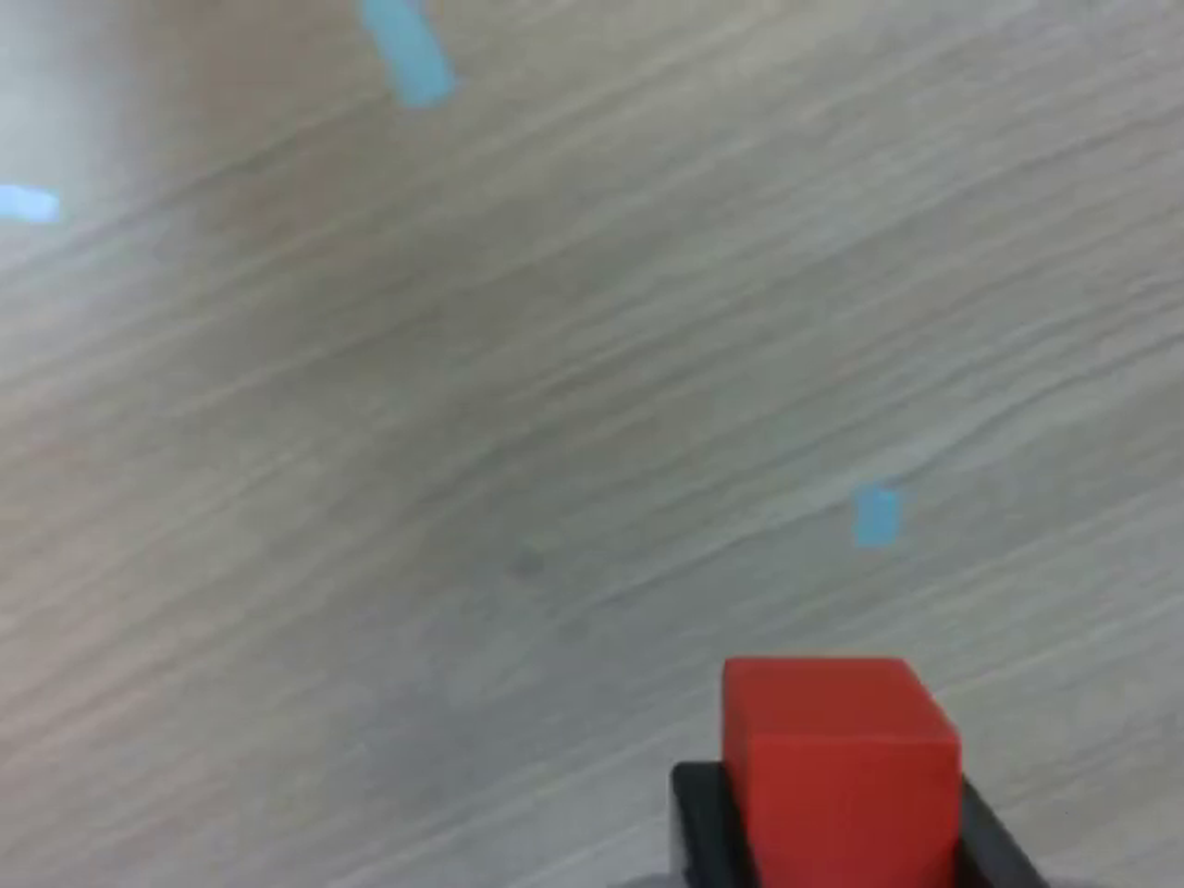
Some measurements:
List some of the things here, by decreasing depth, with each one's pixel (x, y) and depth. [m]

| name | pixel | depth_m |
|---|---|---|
| blue tape piece | [877, 522] | 0.279 |
| blue tape piece | [422, 73] | 0.246 |

